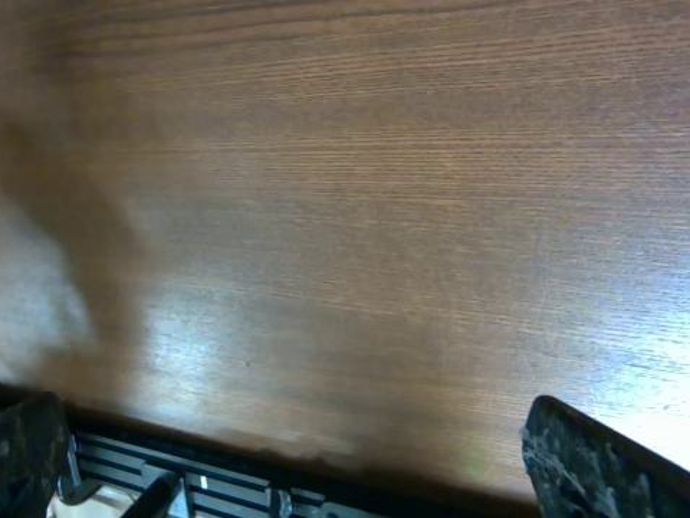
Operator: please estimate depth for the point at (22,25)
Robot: 34.2 cm
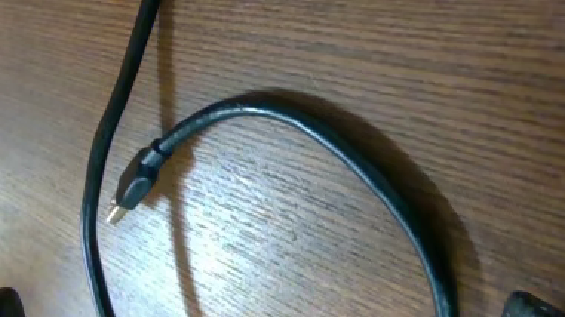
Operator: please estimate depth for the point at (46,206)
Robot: 22.9 cm
